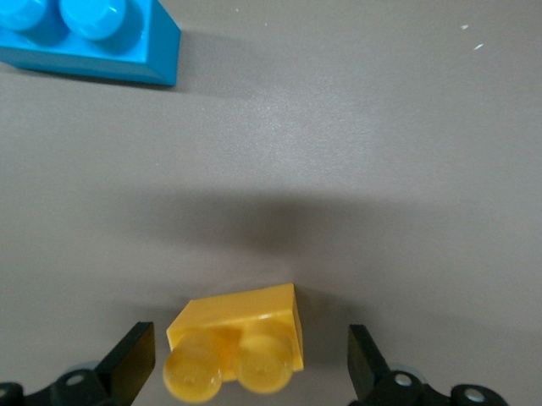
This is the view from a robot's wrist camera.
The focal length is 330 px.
The yellow block seen at (x=241, y=336), as compared with the blue brick seen at (x=69, y=37), is found further to the right in the image.
Vertical direction in the photo, the blue brick seen at (x=69, y=37) to the yellow block seen at (x=241, y=336): down.
